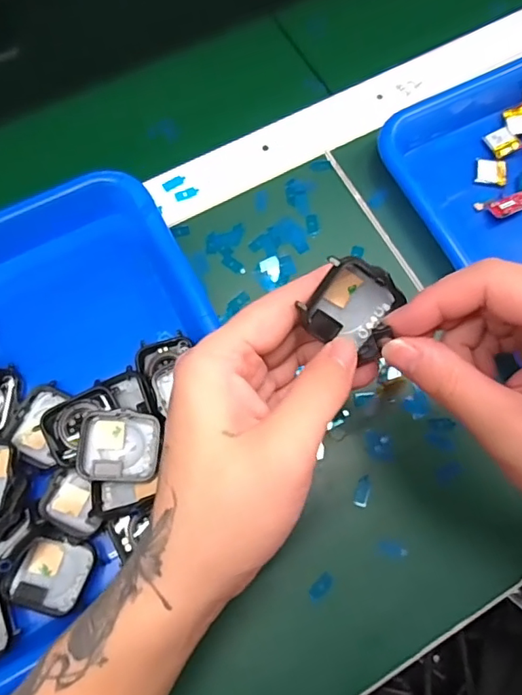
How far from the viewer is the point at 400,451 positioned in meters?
0.317

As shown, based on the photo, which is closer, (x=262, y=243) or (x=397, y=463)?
(x=397, y=463)

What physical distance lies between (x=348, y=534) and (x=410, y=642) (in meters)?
0.064

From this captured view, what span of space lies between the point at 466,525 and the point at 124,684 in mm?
204

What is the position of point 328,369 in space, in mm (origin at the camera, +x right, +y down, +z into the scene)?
(27, 9, 206)

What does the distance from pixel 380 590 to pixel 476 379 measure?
0.161m

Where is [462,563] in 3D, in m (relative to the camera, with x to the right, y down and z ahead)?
(0.117, 0.125, 0.297)

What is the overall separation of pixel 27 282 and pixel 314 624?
0.895ft

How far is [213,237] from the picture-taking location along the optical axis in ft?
1.159

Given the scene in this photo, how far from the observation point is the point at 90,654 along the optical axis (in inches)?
7.40

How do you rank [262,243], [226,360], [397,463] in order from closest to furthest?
[226,360] → [397,463] → [262,243]

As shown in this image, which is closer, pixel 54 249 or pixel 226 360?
pixel 226 360

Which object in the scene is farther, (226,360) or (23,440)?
(23,440)

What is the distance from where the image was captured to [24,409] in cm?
31.3

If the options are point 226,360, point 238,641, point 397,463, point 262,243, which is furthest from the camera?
point 262,243

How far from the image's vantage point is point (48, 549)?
0.983 ft

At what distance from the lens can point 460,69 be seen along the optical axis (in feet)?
1.232

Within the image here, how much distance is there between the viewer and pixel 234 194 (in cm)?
36.3

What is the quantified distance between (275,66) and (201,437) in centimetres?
35.5

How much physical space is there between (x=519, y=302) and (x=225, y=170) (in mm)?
246

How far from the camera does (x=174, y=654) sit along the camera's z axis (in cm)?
19.8

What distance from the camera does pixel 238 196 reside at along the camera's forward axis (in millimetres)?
364

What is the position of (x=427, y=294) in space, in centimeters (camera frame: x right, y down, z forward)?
(6.6, -2.1, 20.0)
